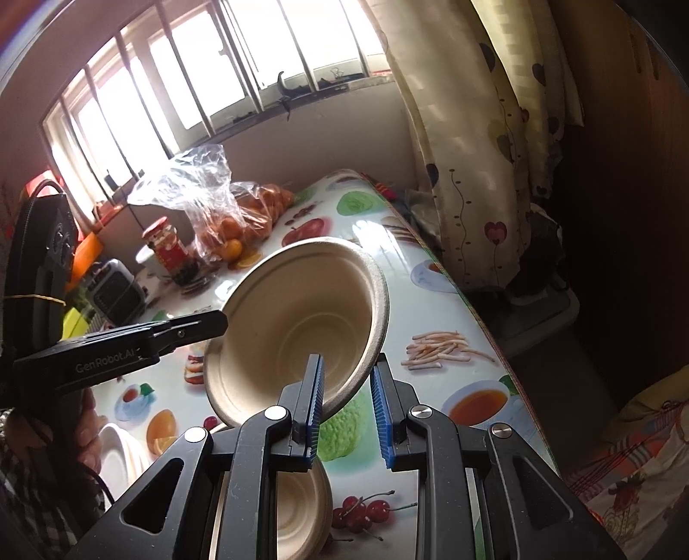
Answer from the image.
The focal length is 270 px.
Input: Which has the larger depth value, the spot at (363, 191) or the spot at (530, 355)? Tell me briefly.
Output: The more distant is the spot at (530, 355).
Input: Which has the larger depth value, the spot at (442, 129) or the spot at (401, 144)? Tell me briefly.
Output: The more distant is the spot at (401, 144).
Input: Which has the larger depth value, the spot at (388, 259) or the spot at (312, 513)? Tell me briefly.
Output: The more distant is the spot at (388, 259).
